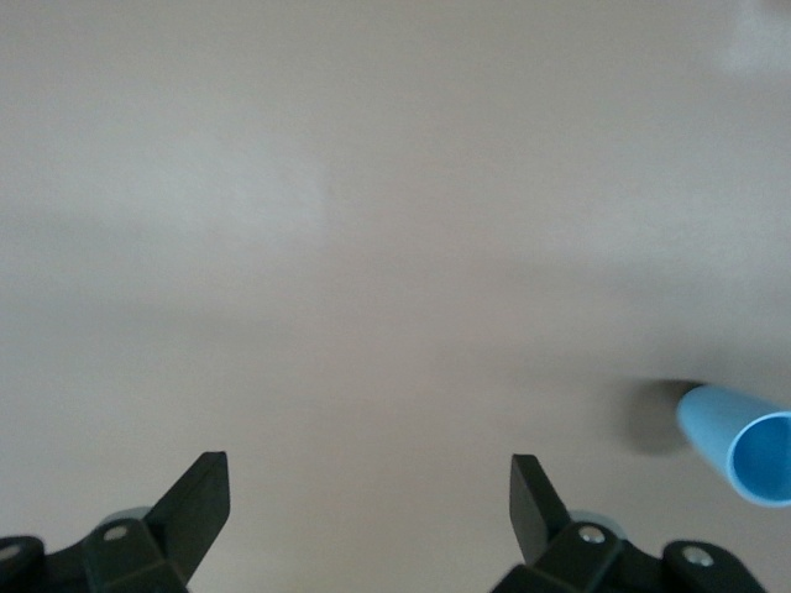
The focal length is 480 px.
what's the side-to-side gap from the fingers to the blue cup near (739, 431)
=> Right by 0.276 m.
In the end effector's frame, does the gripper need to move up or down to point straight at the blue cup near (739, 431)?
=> Down.
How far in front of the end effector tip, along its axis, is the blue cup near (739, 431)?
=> About 0.203 m.
